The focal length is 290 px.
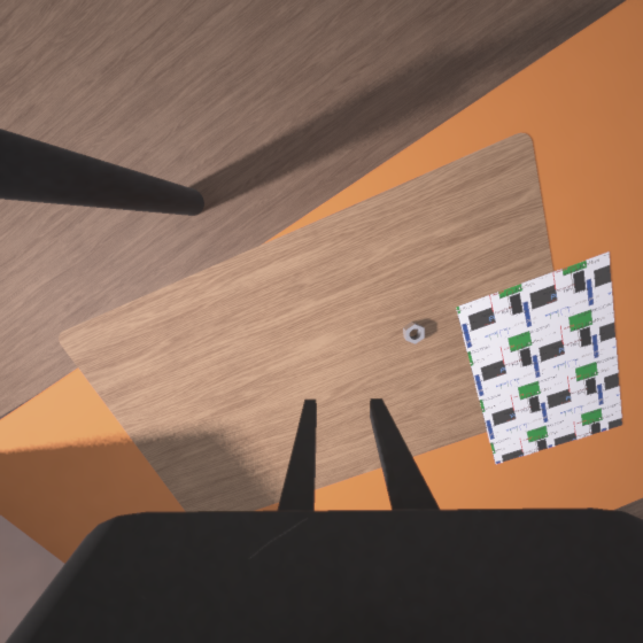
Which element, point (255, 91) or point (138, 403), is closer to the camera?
point (138, 403)

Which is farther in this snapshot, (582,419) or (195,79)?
(195,79)

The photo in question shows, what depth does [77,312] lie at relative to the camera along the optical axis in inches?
44.62

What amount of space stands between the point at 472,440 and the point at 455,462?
0.163 ft

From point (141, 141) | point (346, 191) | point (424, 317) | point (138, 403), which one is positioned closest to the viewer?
point (346, 191)

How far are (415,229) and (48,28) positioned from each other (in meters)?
1.28

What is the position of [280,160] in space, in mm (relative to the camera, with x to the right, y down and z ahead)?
(-137, -541, 987)

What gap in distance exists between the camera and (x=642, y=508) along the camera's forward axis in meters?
1.51

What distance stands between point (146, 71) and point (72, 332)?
945mm

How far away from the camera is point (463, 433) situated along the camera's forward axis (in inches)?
18.88

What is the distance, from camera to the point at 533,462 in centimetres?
50.3

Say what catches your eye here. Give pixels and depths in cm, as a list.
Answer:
- nut [417,335]: 41.9 cm

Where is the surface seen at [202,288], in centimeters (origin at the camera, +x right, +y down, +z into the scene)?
(-16.1, -4.4, 39.8)

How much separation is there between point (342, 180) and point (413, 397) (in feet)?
2.69

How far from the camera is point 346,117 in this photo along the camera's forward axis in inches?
37.55

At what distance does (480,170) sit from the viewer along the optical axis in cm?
36.0

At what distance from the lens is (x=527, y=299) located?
412mm

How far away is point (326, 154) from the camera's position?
985 mm
